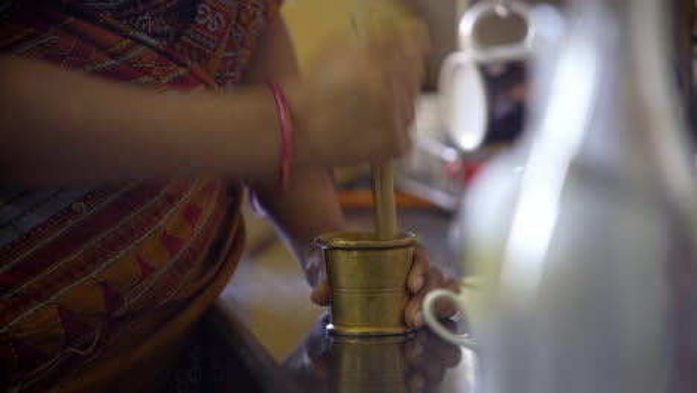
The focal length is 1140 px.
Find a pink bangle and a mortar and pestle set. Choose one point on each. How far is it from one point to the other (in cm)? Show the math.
Pink bangle: pixel (285, 136), depth ≈ 80.1 cm
Mortar and pestle set: pixel (370, 270), depth ≈ 93.0 cm
Gap across the image ≈ 12.0 cm
Depth gap = 93.0 − 80.1 = 12.9 cm
Distance = √(gap across the image² + depth gap²) = √(12.0² + 12.9²) = 17.6 cm
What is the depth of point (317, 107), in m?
0.806
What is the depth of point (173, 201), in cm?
100.6
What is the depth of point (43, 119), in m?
0.757
